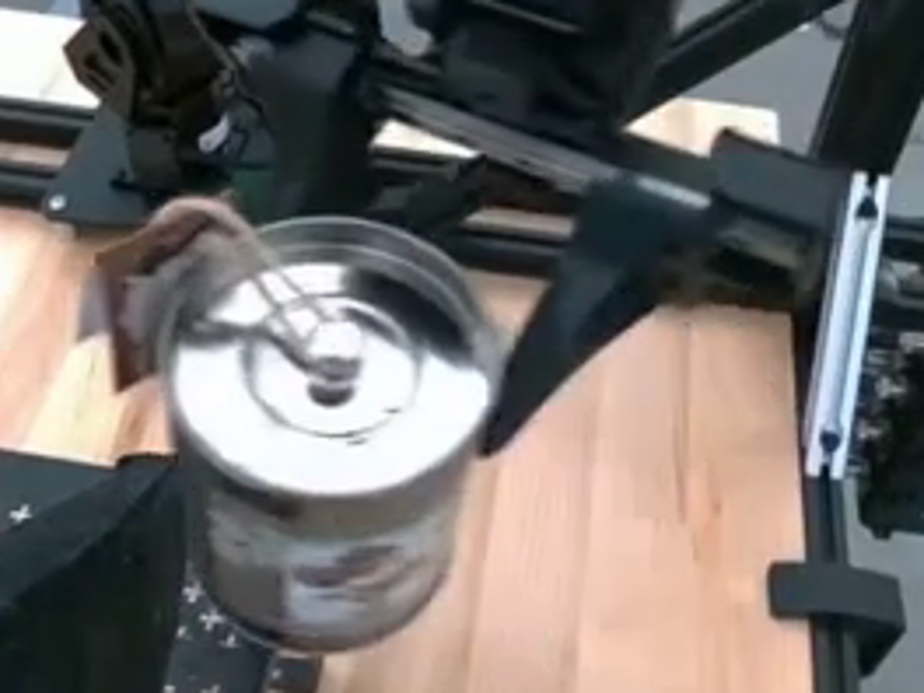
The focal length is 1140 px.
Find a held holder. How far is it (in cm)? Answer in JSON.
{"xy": [330, 435], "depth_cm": 24.4}
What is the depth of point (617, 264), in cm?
27.5
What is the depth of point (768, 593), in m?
0.52
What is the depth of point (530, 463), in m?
0.56
